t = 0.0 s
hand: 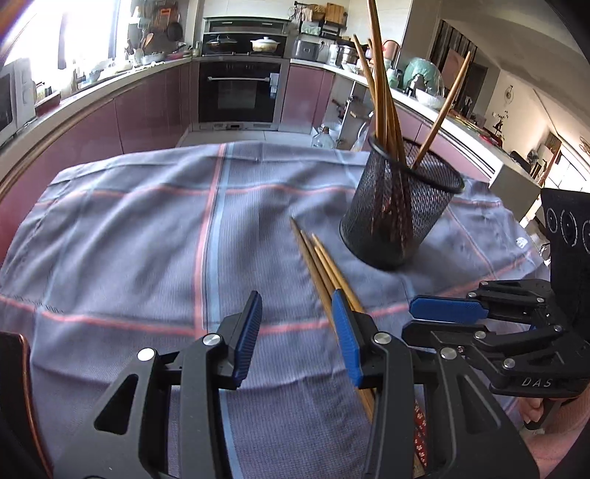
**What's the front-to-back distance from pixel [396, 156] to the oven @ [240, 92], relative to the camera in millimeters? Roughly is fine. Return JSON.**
{"answer_mm": 1596}

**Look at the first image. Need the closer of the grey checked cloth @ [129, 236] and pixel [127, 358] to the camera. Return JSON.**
{"answer": "pixel [127, 358]"}

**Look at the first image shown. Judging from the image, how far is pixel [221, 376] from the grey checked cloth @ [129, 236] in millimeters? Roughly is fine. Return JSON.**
{"answer_mm": 164}

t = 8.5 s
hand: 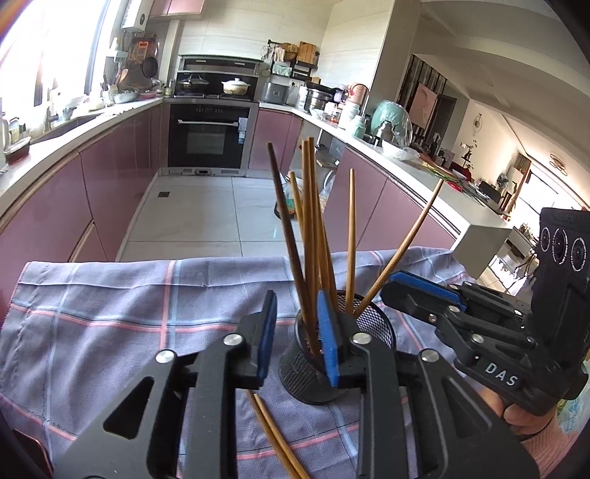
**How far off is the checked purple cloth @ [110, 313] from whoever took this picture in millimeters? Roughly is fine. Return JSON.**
{"answer_mm": 189}

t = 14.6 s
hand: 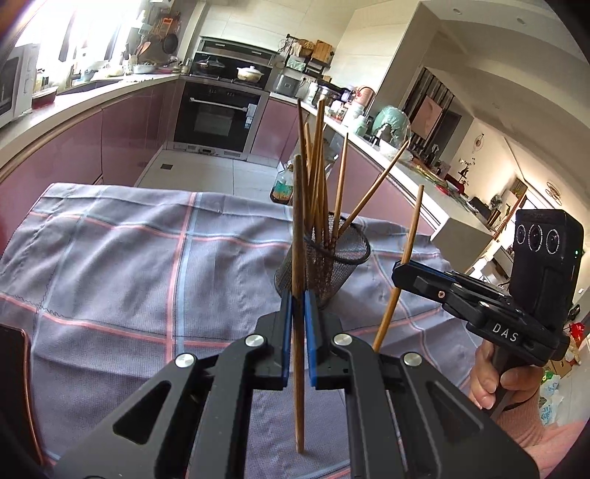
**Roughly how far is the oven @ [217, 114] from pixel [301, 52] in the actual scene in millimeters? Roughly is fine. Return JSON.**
{"answer_mm": 1235}

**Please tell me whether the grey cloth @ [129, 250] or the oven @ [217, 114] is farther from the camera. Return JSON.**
{"answer": "oven"}

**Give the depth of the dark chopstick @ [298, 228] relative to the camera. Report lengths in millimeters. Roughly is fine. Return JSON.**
{"answer_mm": 124}

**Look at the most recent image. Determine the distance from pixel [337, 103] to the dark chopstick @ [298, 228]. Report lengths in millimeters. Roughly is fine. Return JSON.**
{"answer_mm": 1955}

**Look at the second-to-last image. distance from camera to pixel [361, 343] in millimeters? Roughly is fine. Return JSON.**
{"answer_mm": 81}

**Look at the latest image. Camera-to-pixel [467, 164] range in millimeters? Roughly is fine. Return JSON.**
{"answer_mm": 3583}

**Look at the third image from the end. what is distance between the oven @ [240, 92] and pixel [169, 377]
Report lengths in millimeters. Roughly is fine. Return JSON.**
{"answer_mm": 2275}

